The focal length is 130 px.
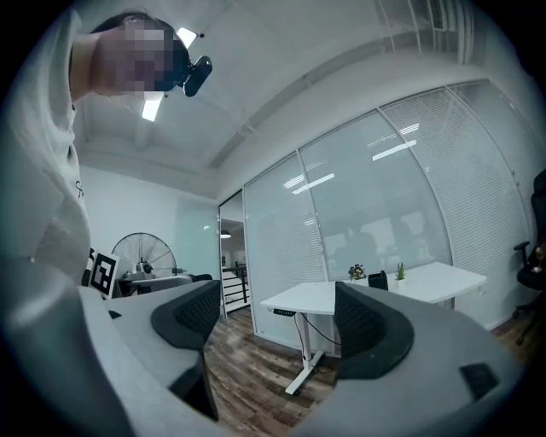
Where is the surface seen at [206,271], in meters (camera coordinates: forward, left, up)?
(2.108, 1.209, -0.949)

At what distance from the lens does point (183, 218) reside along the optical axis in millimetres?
2076

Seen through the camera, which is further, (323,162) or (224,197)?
(224,197)

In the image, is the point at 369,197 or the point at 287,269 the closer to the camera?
the point at 369,197

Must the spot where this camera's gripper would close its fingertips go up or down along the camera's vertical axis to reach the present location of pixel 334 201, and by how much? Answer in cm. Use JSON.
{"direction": "up", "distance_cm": 23.3}

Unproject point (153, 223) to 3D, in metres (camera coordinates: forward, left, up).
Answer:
(1.657, 1.963, -0.055)

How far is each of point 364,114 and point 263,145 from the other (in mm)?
1538

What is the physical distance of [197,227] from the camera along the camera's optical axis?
2230 mm

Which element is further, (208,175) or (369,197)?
(208,175)

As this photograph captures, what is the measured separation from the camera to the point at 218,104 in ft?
4.57

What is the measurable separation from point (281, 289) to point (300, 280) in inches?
11.29

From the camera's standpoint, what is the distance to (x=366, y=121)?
3.251 feet

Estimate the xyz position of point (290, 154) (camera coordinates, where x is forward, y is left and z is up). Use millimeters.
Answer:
(1590, -228, 871)

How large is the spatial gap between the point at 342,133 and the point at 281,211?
114.1 cm

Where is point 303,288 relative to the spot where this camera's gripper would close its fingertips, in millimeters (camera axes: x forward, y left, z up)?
(897, -261, -525)

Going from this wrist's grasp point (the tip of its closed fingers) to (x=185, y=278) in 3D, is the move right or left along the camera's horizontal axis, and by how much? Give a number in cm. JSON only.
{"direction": "left", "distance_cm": 10.4}

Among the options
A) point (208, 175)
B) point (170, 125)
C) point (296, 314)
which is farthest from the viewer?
point (208, 175)

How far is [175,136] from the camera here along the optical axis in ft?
6.37

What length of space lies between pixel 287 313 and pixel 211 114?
2902mm

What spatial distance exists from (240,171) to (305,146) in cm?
132.6

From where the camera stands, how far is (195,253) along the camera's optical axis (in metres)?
2.06

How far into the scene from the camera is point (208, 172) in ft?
9.34

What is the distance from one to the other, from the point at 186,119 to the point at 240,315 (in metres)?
3.87

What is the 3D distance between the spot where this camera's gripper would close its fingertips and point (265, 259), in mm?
1542

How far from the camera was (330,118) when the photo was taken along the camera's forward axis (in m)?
1.26

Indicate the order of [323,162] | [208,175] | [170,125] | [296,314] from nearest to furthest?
[296,314], [323,162], [170,125], [208,175]

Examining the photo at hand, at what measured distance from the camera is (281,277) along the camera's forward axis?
4.548 ft
